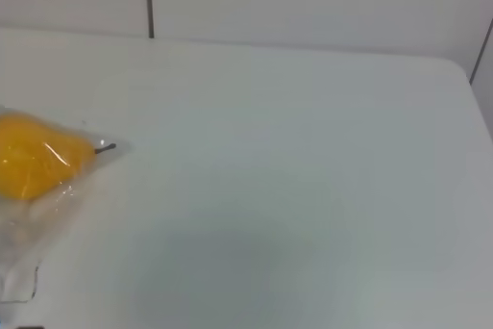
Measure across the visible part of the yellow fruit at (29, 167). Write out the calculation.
Physical span ≈ 7.1 cm
Edges: (18, 198), (47, 124)
Span in the image = √((47 - 18)² + (198 - 124)²) = 79 px
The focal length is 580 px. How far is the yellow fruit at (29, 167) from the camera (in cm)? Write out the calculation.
Depth = focal length · physical span / span in the image = 580 · 7.1 / 79 = 52.1 cm
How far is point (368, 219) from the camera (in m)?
0.523
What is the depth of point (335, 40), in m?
0.721
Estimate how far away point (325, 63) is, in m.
0.689
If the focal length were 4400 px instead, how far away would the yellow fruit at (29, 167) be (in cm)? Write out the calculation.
Depth = focal length · physical span / span in the image = 4400 · 7.1 / 79 = 395.4 cm
